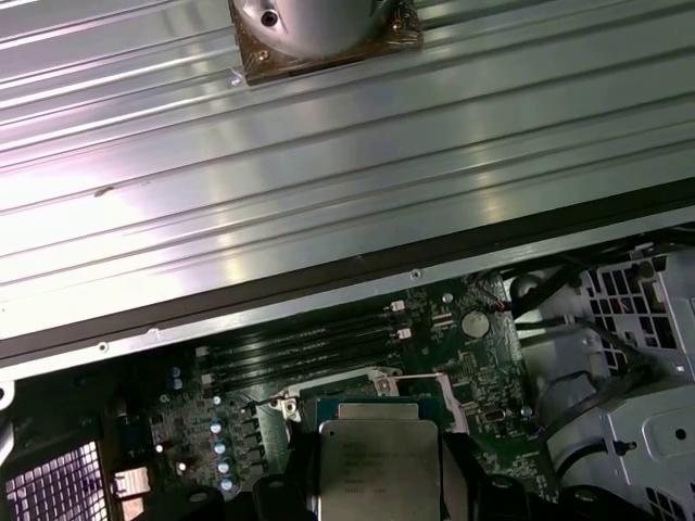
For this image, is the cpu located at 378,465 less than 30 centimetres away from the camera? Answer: Yes.
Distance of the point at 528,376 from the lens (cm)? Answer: 31.9 centimetres.
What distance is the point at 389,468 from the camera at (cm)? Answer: 14.4 centimetres.
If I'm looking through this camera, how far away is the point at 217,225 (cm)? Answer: 36.9 centimetres.
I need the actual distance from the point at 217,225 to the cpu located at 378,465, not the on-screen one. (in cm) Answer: 27.6 centimetres.
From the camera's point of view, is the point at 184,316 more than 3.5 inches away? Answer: Yes.
